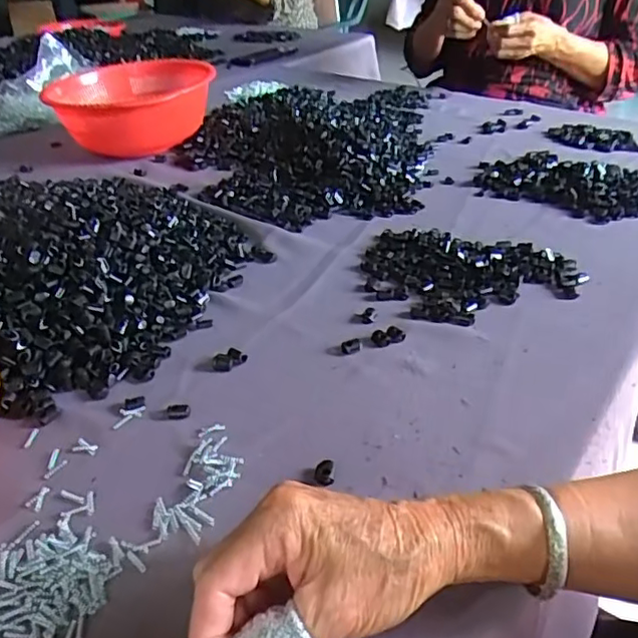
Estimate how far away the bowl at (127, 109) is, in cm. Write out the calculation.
Opposite edges: (40, 98), (216, 75)
Actual span ≈ 25.2 cm
Span in pixels = √((216 − 40)² + (98 − 75)²) = 177 px
Focal length ≈ 610 px
Depth = focal length × actual span ÷ span in pixels = 610 × 25.2 ÷ 177 = 86.8 cm
